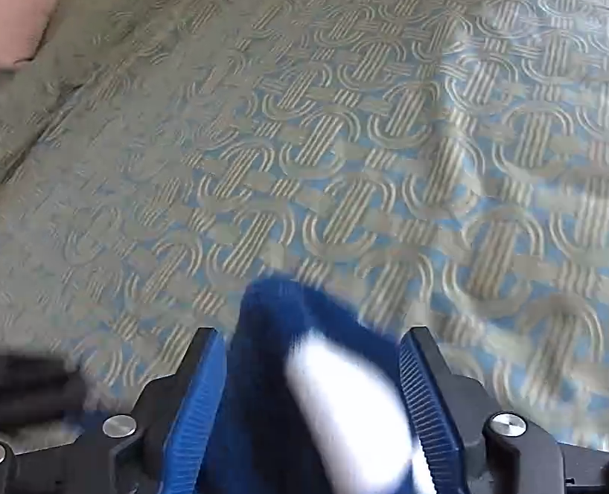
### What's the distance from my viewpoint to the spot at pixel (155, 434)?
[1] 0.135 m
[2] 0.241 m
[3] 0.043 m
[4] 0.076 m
4

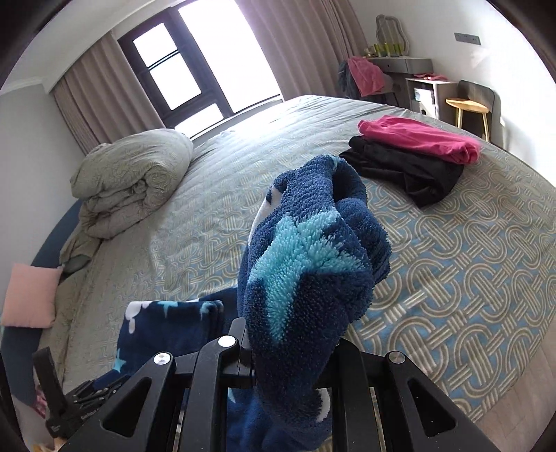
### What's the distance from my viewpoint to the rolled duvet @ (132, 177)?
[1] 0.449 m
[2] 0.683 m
2

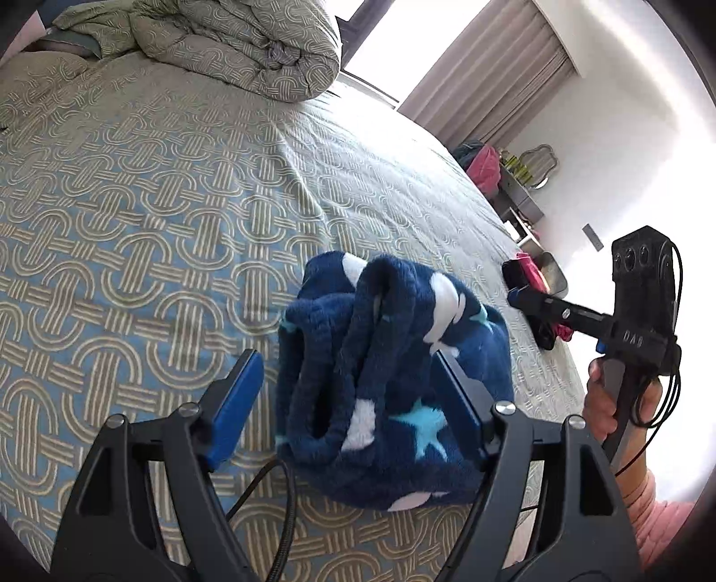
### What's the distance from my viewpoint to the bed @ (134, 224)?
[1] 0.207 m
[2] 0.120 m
1

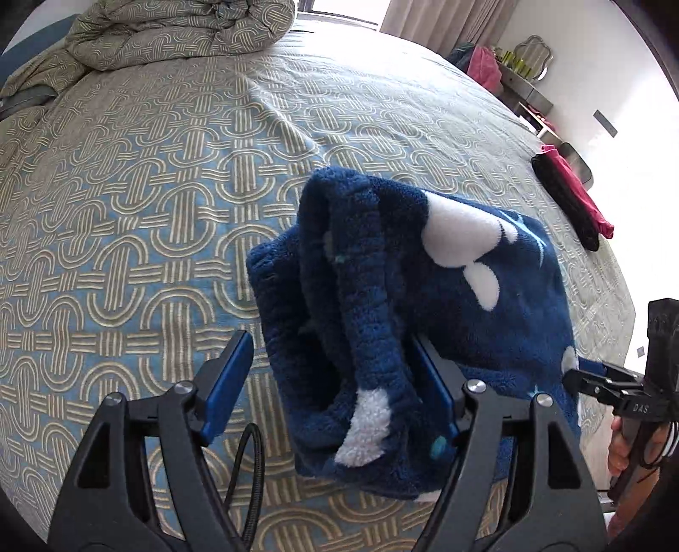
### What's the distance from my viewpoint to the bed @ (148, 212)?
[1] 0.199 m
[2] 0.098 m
1

